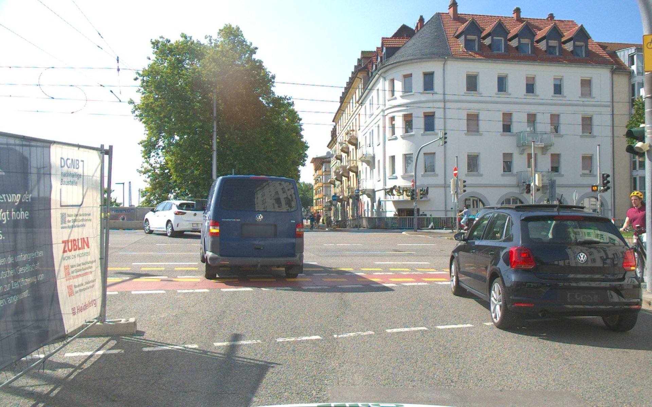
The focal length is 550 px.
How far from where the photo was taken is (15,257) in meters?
4.31

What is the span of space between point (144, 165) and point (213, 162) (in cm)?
821

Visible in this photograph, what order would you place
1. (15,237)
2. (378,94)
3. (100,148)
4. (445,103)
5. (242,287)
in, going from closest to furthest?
(15,237) → (100,148) → (242,287) → (445,103) → (378,94)

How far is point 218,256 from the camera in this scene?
31.4ft

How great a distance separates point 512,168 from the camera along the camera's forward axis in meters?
49.1

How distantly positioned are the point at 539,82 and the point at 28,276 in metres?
51.0

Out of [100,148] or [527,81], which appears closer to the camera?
[100,148]

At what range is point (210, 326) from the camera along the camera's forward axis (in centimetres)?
660

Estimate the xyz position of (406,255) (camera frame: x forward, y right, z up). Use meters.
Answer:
(16.41, 2.24, -1.59)

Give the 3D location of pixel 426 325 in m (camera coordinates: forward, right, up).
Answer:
(6.89, 1.19, -1.51)

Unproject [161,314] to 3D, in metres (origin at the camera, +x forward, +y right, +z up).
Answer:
(7.12, -2.20, -1.42)

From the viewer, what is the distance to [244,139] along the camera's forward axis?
44378mm

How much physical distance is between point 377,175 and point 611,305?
161ft

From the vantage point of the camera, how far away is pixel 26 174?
15.0 feet

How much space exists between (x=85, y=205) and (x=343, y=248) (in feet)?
45.2

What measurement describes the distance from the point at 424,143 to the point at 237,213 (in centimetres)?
3988

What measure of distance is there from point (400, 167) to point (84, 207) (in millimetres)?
44638

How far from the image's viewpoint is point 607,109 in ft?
166

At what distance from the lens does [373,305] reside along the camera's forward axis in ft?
26.5

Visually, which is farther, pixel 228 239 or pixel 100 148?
pixel 228 239

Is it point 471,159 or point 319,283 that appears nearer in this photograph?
point 319,283

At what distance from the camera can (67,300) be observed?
5.07 m

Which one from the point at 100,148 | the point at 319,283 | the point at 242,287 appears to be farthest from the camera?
the point at 319,283
